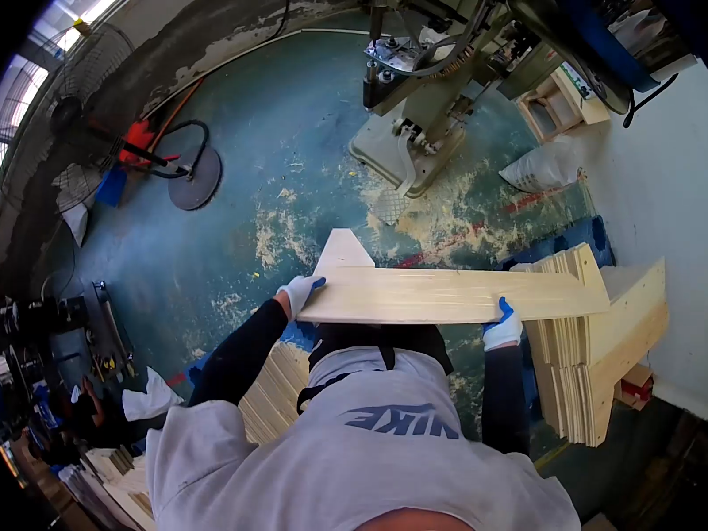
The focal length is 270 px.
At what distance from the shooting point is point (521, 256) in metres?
1.280

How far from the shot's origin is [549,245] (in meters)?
1.273

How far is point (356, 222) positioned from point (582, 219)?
152.4 centimetres

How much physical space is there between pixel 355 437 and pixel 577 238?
1767 mm

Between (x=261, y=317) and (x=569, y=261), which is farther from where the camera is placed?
(x=569, y=261)

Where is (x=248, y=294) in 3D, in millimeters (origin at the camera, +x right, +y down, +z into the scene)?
(-583, 158, 1416)

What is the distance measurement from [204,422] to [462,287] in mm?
585

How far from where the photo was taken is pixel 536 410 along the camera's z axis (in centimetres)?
131.0

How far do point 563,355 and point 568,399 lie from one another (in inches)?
11.40

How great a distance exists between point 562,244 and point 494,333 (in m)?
1.291

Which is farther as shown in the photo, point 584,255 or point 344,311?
point 584,255

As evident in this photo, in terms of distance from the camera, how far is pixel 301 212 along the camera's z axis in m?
1.398

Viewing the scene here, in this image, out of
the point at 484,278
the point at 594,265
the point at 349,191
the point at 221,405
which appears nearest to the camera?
the point at 221,405

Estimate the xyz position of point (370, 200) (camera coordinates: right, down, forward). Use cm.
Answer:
(8.3, -33.5, 138.0)

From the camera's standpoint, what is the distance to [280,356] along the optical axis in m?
1.169

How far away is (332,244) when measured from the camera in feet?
2.863

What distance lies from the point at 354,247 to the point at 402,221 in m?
0.635

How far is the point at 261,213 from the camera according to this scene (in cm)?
139.4

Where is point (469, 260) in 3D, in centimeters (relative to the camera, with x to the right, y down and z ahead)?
(63.7, -3.0, 140.5)

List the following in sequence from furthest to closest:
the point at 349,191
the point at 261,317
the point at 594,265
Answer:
1. the point at 349,191
2. the point at 594,265
3. the point at 261,317

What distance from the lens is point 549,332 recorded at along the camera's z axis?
39.96 inches

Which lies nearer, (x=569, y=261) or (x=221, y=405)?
(x=221, y=405)

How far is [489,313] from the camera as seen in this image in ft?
1.708
